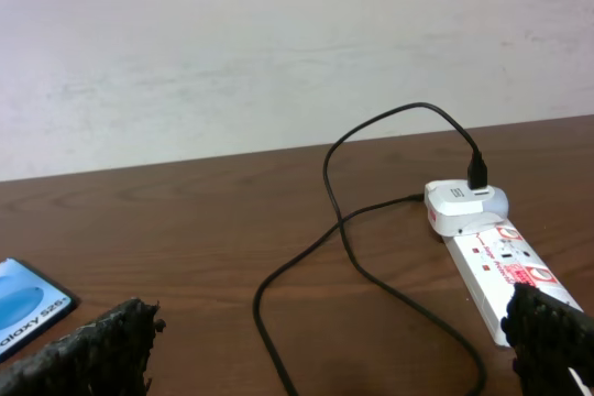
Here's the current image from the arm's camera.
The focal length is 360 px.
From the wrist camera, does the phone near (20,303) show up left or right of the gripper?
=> left
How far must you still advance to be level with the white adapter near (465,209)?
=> 215mm
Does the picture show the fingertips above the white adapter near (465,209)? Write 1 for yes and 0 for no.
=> 0
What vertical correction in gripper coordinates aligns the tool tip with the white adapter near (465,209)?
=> 72mm down
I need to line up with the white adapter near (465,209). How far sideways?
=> 130mm to the right
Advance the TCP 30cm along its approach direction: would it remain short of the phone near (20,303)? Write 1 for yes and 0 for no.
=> 0
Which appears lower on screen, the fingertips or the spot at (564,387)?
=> the spot at (564,387)
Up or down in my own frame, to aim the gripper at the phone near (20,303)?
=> down
